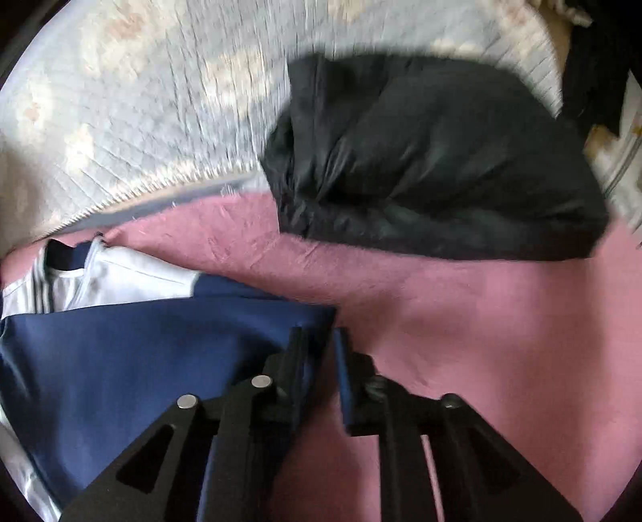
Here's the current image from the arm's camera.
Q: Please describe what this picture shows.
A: The picture shows a black gripper above a pink cloth surface, with a navy, white and grey garment on the left, a black bundled garment at the top, and a pale quilted cover with a floral pattern behind them.
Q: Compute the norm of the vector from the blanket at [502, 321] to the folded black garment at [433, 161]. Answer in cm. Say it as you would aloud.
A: Eleven centimetres.
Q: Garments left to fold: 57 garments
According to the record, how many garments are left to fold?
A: 57 garments
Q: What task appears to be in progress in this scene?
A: A gripper appears to be handling or folding clothes.
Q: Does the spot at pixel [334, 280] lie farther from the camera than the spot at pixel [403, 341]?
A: Yes.
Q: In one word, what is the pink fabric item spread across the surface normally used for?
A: Bedding
